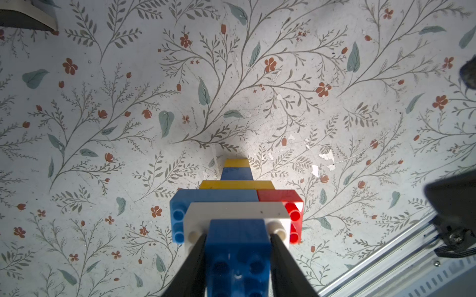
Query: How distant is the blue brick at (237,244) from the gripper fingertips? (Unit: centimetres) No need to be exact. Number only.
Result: 2
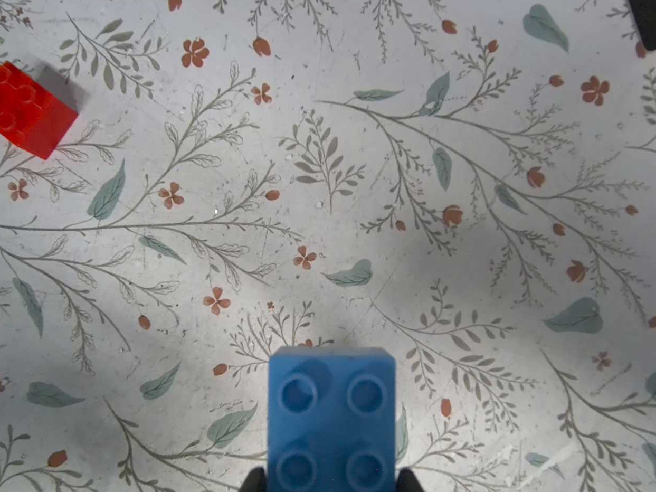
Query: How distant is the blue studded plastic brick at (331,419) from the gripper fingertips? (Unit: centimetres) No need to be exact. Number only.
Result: 3
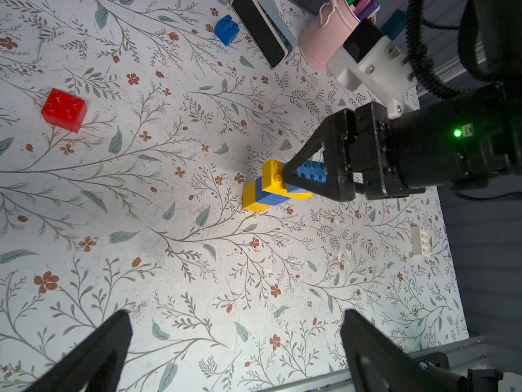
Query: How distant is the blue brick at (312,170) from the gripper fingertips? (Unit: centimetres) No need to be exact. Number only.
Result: 16
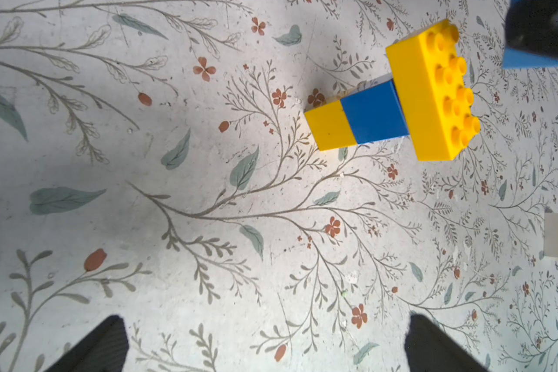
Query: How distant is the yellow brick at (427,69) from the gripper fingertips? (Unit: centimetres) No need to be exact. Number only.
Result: 12
